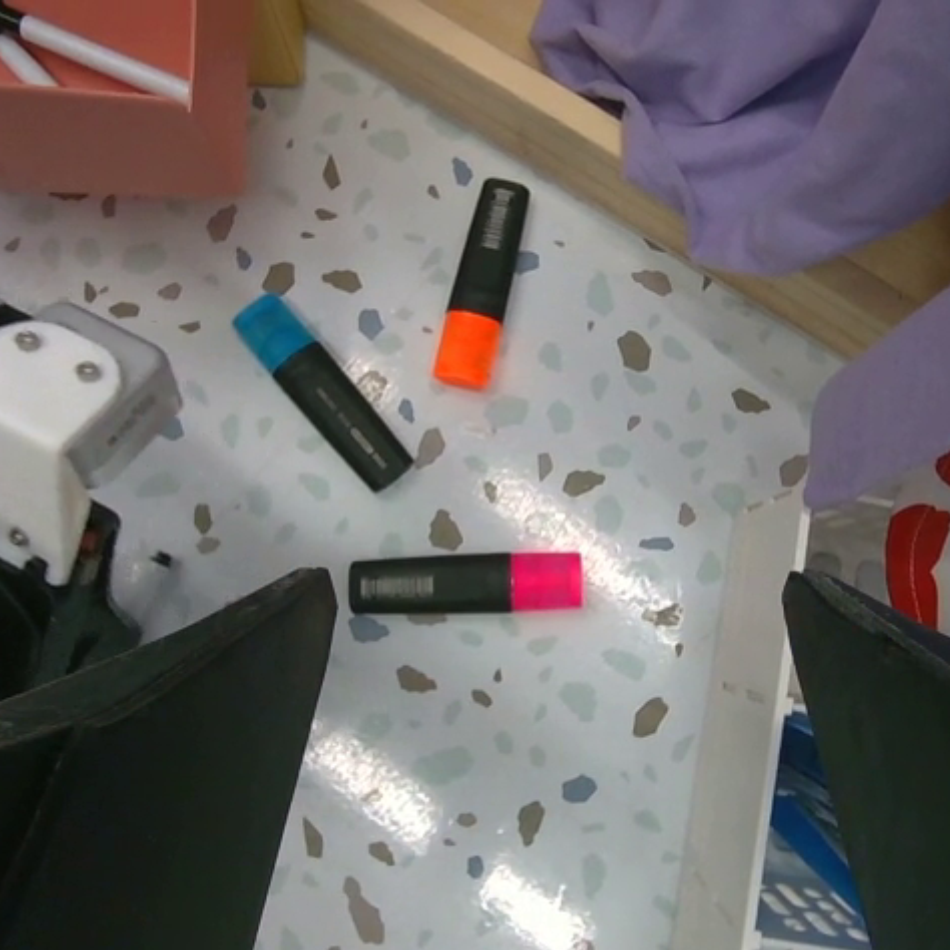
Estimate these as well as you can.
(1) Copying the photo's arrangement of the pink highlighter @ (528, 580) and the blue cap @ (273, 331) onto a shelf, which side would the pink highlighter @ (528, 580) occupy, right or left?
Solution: Right
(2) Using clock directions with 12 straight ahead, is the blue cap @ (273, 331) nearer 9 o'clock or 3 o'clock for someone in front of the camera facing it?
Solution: 3 o'clock
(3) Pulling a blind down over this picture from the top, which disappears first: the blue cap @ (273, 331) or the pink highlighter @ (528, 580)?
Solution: The blue cap
